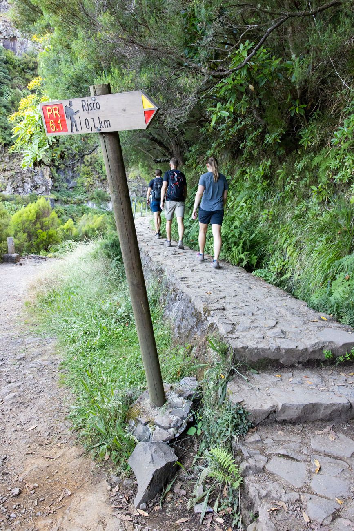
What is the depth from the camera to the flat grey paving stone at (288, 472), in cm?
226.2
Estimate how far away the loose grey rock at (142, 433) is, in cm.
302.9
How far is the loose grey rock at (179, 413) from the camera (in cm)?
306.8
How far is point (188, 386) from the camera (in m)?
3.32
